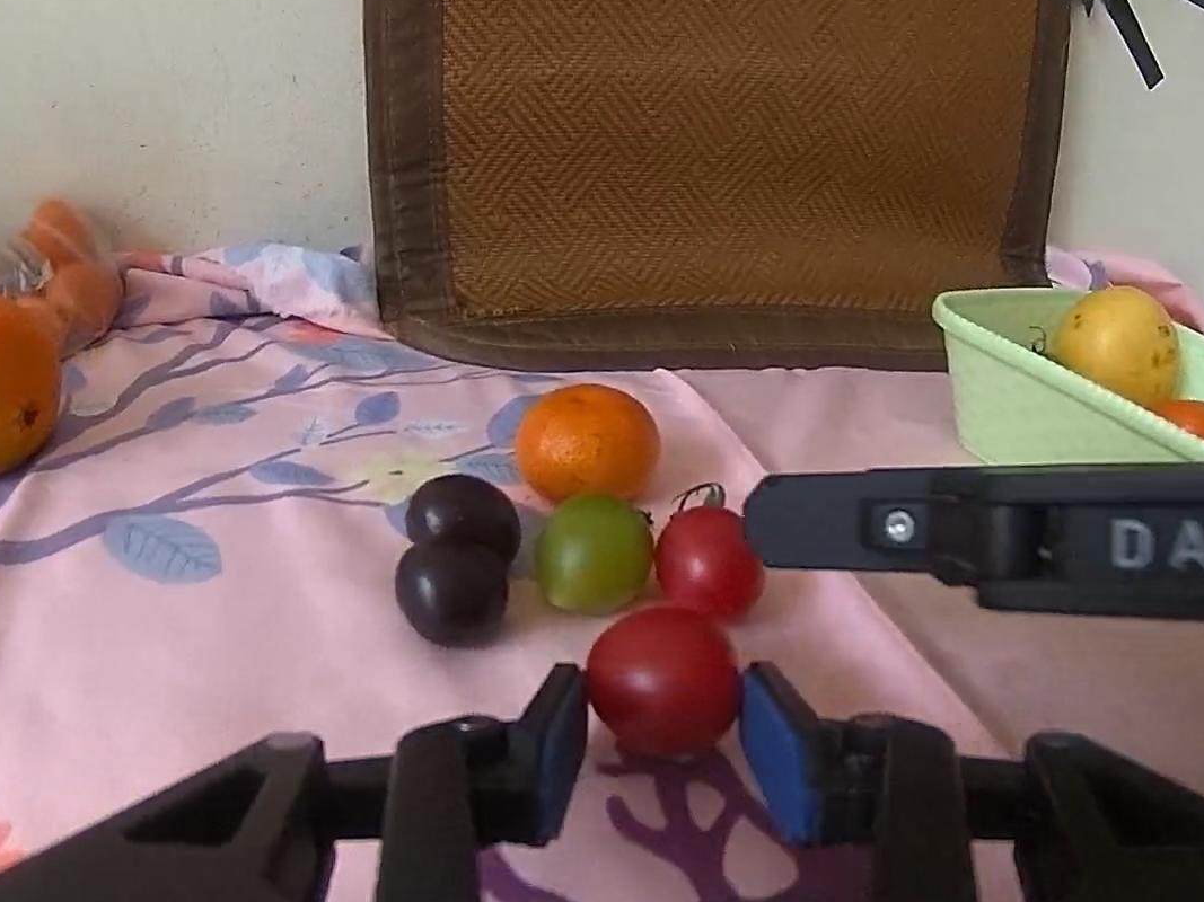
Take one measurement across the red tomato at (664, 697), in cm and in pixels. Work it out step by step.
Real size: about 2.8 cm
Edges: (654, 606), (672, 755)
Size in the image = sqrt((672 - 654)^2 + (755 - 606)^2) = 150 px
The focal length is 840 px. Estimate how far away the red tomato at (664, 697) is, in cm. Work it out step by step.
Distance = focal length * real size / size in the image = 840 * 2.8 / 150 = 15.7 cm
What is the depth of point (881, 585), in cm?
23.4
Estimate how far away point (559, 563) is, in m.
0.197
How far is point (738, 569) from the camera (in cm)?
20.2
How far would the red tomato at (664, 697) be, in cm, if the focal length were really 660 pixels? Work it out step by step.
Distance = focal length * real size / size in the image = 660 * 2.8 / 150 = 12.3 cm
